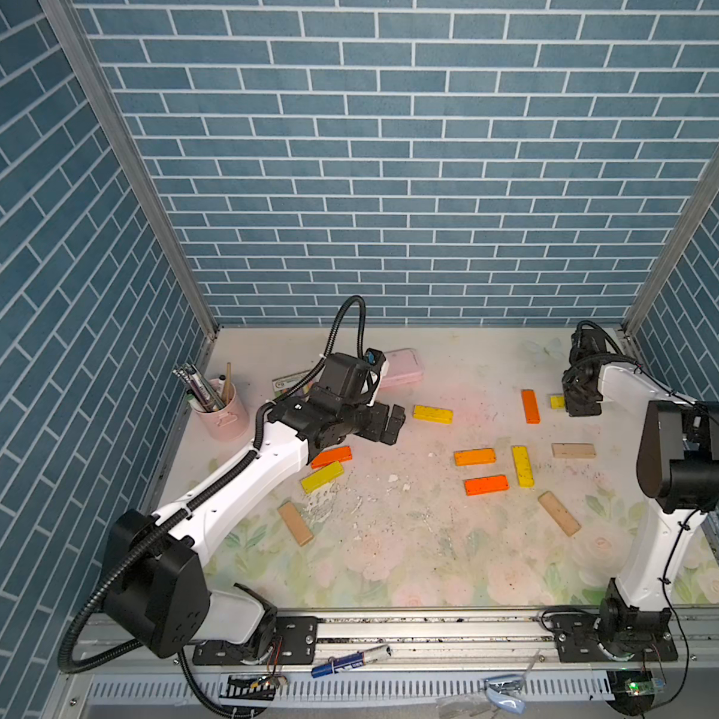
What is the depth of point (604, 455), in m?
0.99
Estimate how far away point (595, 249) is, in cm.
108.5
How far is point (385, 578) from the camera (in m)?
0.82
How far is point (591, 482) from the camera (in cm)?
95.0
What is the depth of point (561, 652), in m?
0.74
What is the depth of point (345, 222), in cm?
102.0
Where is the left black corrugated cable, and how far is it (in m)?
(192, 680), 0.707 m
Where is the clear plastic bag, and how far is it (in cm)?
(508, 691), 69.9 cm
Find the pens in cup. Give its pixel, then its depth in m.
(207, 397), 0.943 m
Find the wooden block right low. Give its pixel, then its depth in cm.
(567, 523), 88.4 cm
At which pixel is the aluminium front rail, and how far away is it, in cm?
(381, 658), 72.4 cm
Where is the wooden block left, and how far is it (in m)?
(299, 529), 0.877 m
